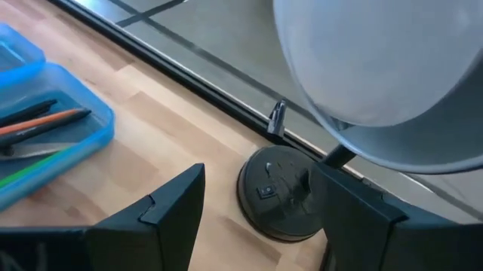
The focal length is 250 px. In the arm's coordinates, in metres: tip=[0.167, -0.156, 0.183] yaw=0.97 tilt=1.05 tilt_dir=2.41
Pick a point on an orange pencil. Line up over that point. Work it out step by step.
Orange pencil: pixel (27, 124)
Spot straight below the gripper: (209, 265)
Offset right in the image: about -0.227 m
Offset up in the image: about 0.131 m
Image right, in the arm's axes = (cos(yaw), sin(yaw)) = (cos(0.97), sin(0.97)) = (0.565, 0.825)
Image up, in the arm's axes = (-sin(yaw), cos(yaw)) = (-0.825, 0.565)
Move = offset right * image right + offset up * image up = -0.227 * (0.565, 0.825) + 0.131 * (-0.825, 0.565) = (-0.236, -0.113) m
New position = tip + move = (0.167, -0.156) + (-0.236, -0.113) = (-0.069, -0.269) m
Length of the move = sqrt((-0.236)^2 + (-0.113)^2) = 0.262 m
Lined up before the move (within 0.02 m)? 0.262 >= 0.02, so no
